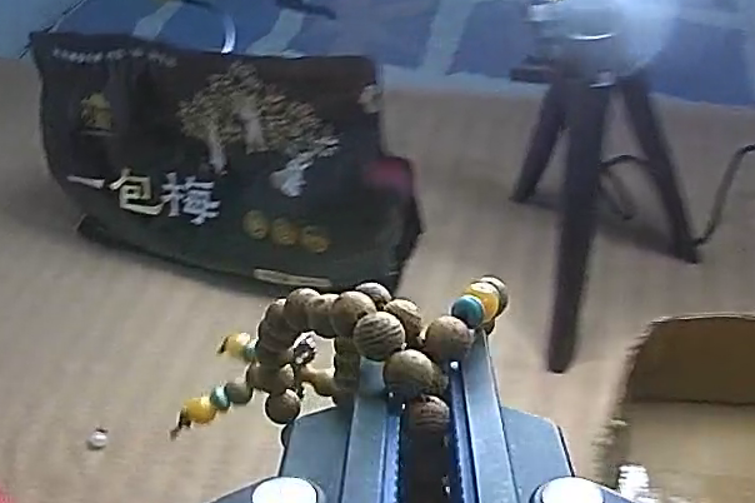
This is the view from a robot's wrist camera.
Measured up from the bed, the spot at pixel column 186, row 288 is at 0 cm.
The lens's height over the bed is 34 cm.
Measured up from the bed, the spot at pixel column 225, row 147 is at 9 cm.
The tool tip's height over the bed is 23 cm.
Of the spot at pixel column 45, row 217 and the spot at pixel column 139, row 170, the spot at pixel column 45, row 217 is lower.
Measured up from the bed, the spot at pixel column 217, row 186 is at 6 cm.
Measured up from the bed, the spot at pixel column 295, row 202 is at 7 cm.
